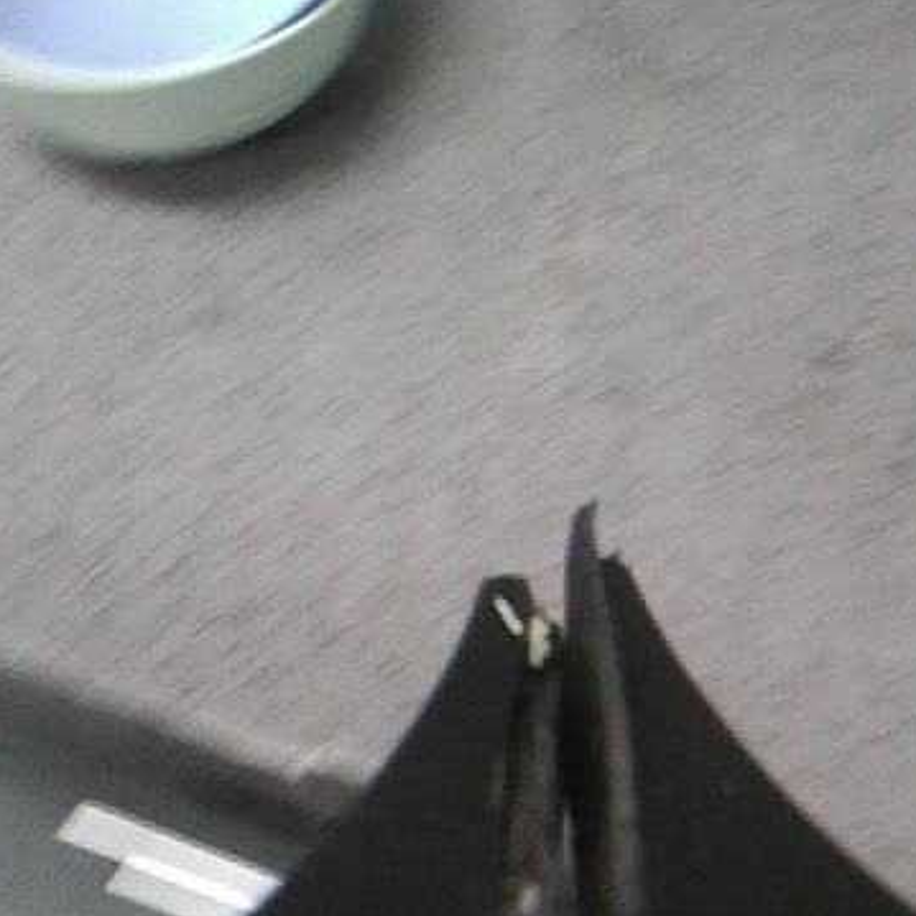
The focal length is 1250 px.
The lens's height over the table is 28.0 centimeters.
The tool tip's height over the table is 16.8 centimeters.
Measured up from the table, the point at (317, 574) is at 0.0 centimeters.
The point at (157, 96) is 4.8 centimeters above the table.
